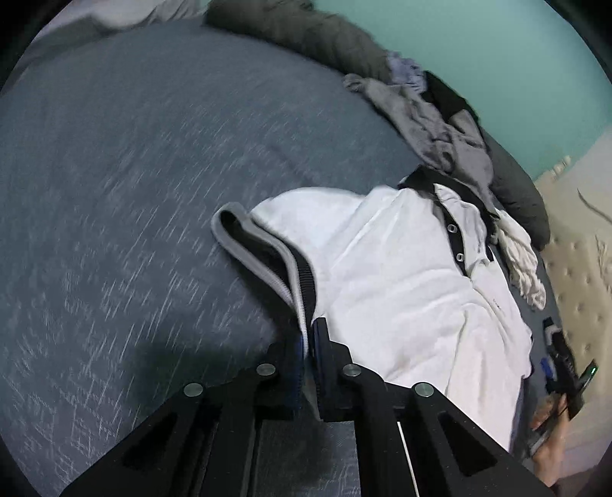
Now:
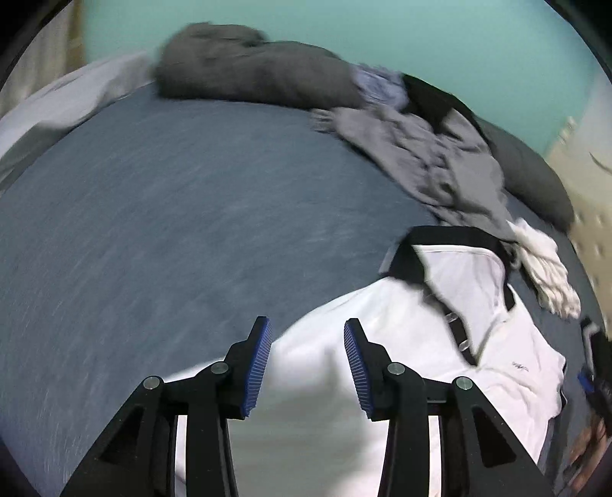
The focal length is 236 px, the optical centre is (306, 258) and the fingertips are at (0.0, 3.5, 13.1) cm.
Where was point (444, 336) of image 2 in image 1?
[445, 243]
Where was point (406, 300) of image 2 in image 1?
[420, 205]
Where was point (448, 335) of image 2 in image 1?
[448, 244]
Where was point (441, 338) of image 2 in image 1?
[443, 243]
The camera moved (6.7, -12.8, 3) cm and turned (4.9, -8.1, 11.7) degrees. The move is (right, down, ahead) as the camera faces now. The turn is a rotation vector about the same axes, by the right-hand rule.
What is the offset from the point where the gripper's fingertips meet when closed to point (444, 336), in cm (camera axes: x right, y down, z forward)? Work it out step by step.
Same point in image 1: (445, 243)
Lens distortion: too large to triangulate
Depth by eye ≈ 23.0 cm
Right of the camera ≈ 16.2 cm
Down from the camera ≈ 9.1 cm
Offset = (right, down, depth) - fingertips = (16.2, 9.1, 23.0) - (0.0, 3.5, 13.1) = (16.2, 5.6, 9.9) cm
Is that point where the fingertips would close? no
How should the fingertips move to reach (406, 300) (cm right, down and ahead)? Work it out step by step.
Same point in image 1: (420, 205)
Lens distortion: too large to triangulate
Depth by eye ≈ 25.1 cm
Right of the camera ≈ 11.5 cm
Down from the camera ≈ 4.9 cm
Offset = (right, down, depth) - fingertips = (11.5, 4.9, 25.1) - (0.0, 3.5, 13.1) = (11.5, 1.4, 12.0) cm
Is that point where the fingertips would close? no
